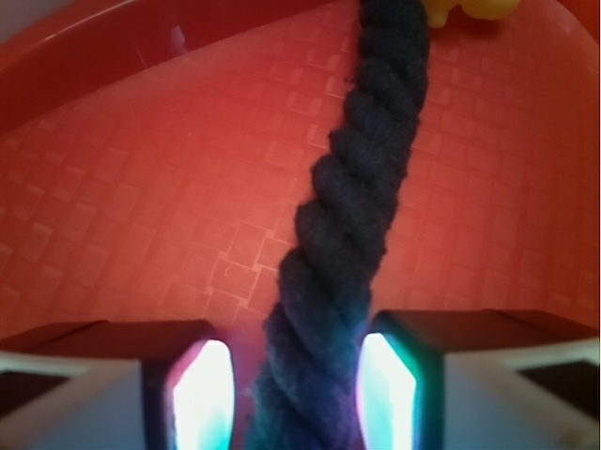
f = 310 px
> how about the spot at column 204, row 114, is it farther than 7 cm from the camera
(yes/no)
yes
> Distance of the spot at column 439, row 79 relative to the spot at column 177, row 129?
8.9 cm
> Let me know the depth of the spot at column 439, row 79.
10.1 cm
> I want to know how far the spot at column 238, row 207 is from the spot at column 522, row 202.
8.6 cm
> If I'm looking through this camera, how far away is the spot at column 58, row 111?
10.1 cm
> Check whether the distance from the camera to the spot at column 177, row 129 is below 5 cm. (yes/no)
no
